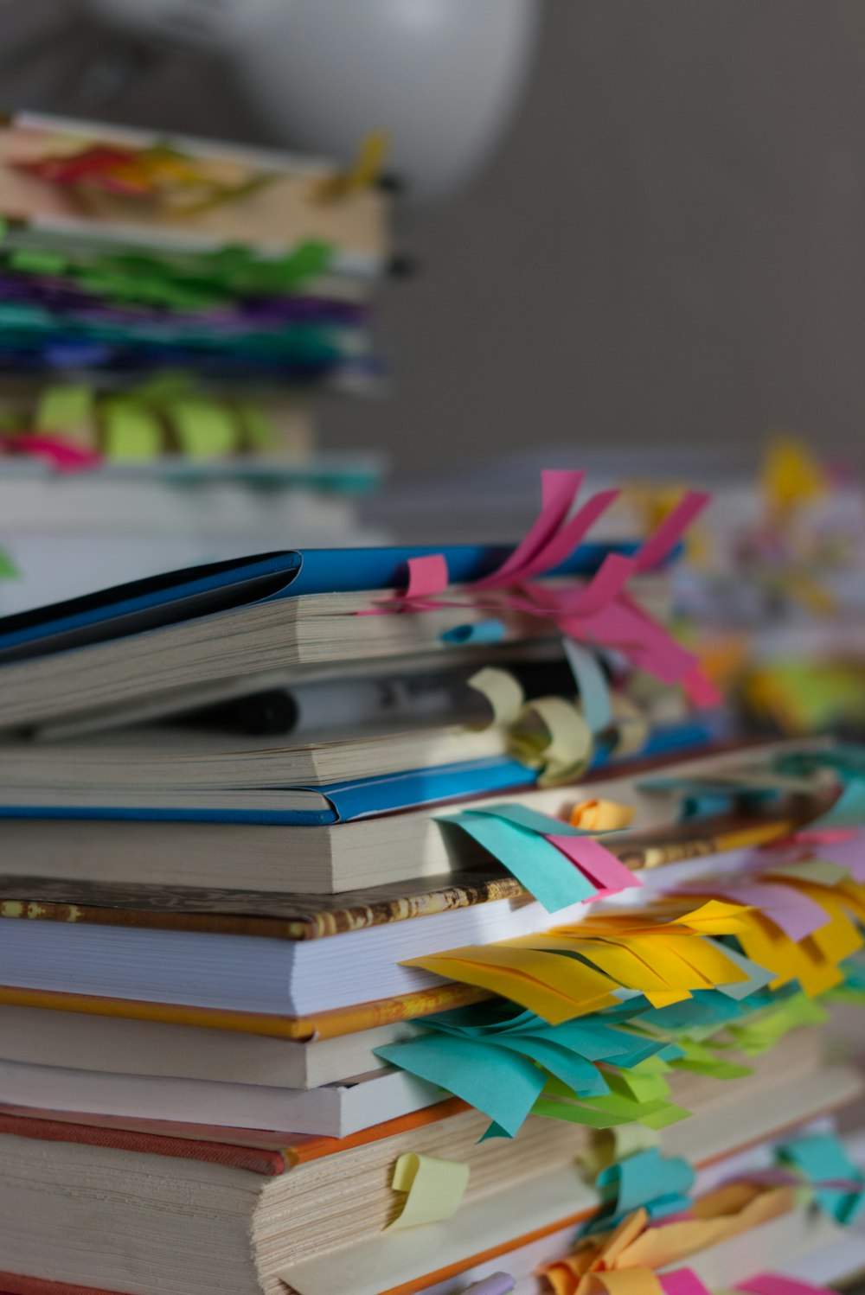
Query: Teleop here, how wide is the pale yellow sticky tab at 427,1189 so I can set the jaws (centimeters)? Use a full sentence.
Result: The estimated width of the pale yellow sticky tab at 427,1189 is 1.5 centimeters.
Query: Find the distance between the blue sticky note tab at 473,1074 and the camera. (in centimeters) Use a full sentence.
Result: The z-distance from the camera to the blue sticky note tab at 473,1074 is 42.3 centimeters.
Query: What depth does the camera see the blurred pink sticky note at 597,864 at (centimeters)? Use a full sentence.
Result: The z-distance from the camera to the blurred pink sticky note at 597,864 is 45.2 centimeters.
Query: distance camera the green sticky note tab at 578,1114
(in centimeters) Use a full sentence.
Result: The picture puts the green sticky note tab at 578,1114 at a depth of 43.2 centimeters.
